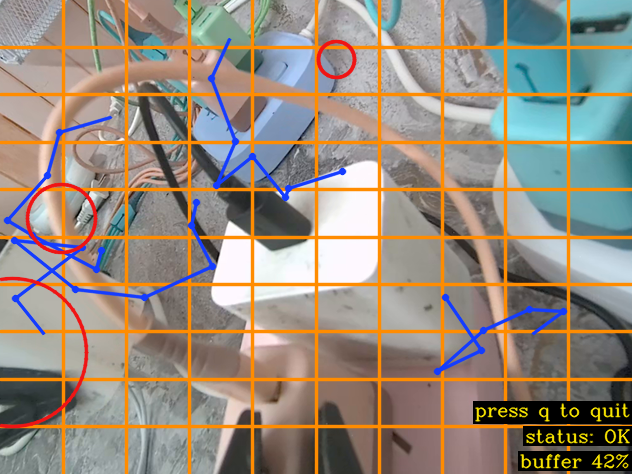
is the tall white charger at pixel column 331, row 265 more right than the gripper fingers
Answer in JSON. {"estimate": true}
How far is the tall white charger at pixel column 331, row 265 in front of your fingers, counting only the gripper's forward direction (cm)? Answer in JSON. {"estimate_cm": 1.8}
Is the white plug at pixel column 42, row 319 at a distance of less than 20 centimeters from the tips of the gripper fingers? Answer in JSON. {"estimate": true}
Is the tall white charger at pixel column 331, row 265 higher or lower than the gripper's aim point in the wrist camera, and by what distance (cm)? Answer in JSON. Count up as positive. {"up_cm": 2.9}
